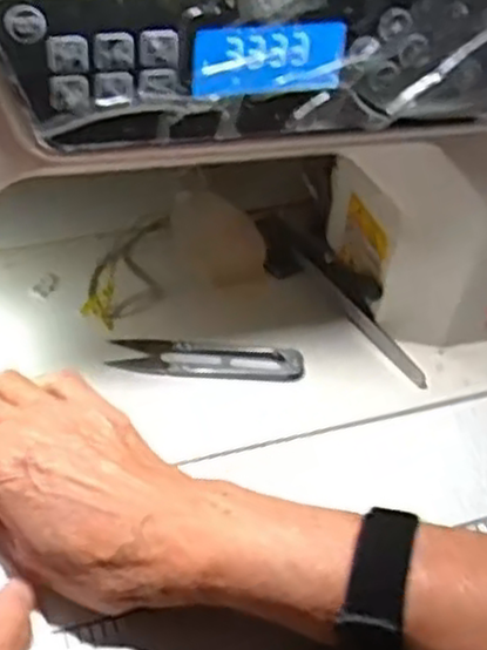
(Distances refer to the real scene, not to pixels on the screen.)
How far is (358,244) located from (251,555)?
0.697 ft

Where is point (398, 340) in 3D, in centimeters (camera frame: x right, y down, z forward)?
(8.3, 0.9, 47.1)

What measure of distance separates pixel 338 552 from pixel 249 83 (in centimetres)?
17.4

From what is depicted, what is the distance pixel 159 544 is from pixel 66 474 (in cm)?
4.7

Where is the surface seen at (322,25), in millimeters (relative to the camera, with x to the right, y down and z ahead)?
(28, -108, 321)

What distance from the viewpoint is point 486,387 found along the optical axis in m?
0.453

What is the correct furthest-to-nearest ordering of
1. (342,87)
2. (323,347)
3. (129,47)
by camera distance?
(323,347)
(342,87)
(129,47)

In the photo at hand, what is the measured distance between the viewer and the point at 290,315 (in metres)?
0.486

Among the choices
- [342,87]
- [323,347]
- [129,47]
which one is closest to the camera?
[129,47]

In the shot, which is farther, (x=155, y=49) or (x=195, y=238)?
(x=195, y=238)

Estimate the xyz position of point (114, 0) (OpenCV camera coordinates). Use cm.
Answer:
(-4.3, -10.7, 28.9)

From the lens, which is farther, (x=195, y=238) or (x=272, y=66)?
(x=195, y=238)

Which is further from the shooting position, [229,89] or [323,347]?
[323,347]

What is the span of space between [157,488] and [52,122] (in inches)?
5.69

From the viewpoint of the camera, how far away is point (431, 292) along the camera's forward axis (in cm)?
44.8

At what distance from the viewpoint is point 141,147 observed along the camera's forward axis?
0.326 m

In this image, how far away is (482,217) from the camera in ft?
1.358

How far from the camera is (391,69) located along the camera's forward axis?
338 mm

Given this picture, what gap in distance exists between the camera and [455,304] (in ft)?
1.493

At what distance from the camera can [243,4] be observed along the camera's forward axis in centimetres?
30.1

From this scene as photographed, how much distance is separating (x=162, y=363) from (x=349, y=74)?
0.179 m

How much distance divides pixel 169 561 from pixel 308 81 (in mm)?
186

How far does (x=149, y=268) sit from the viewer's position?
501 mm
